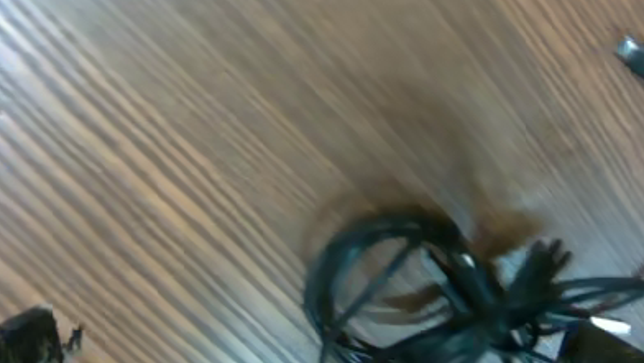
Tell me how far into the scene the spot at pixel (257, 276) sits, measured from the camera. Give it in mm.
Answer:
about 225 millimetres
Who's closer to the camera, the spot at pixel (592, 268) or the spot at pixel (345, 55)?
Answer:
the spot at pixel (345, 55)
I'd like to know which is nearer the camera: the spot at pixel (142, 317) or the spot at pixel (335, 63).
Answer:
the spot at pixel (335, 63)
